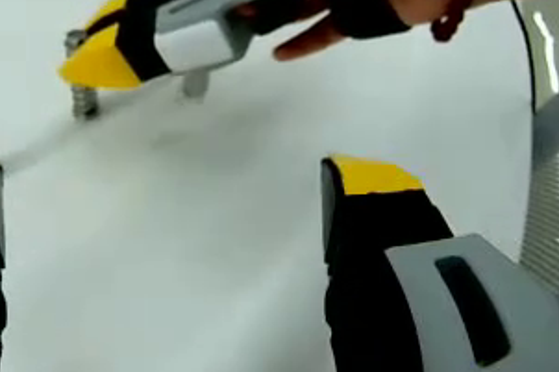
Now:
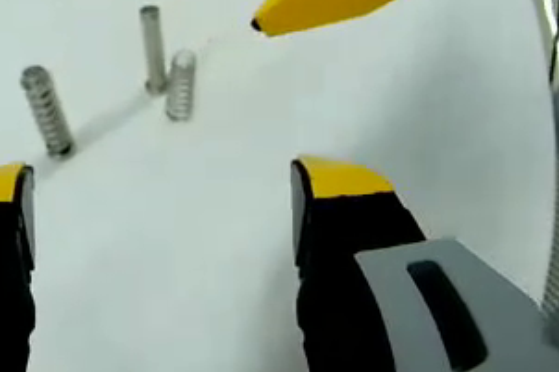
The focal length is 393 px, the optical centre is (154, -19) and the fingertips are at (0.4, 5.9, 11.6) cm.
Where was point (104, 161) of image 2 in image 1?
[118, 135]
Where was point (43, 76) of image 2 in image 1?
[83, 39]
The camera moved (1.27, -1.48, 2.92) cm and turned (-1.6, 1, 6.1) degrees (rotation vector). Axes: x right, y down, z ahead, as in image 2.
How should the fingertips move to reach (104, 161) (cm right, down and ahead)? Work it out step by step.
In image 1: (118, 135)
Lens distortion: too large to triangulate
Depth by eye ≈ 19.3 cm
Right of the camera ≈ -2.6 cm
Down from the camera ≈ 9.6 cm
From the fingertips = (right, down, depth) − fingertips = (-2.6, 9.6, 19.3) − (0.4, 5.9, 11.6) = (-3.0, 3.7, 7.7) cm
Between the fingers? no
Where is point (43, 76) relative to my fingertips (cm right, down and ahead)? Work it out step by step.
In image 1: (83, 39)
Lens distortion: too large to triangulate
Depth by eye ≈ 17.6 cm
Right of the camera ≈ -5.2 cm
Down from the camera ≈ 4.5 cm
From the fingertips = (right, down, depth) − fingertips = (-5.2, 4.5, 17.6) − (0.4, 5.9, 11.6) = (-5.6, -1.4, 6.0) cm
Between the fingers? no
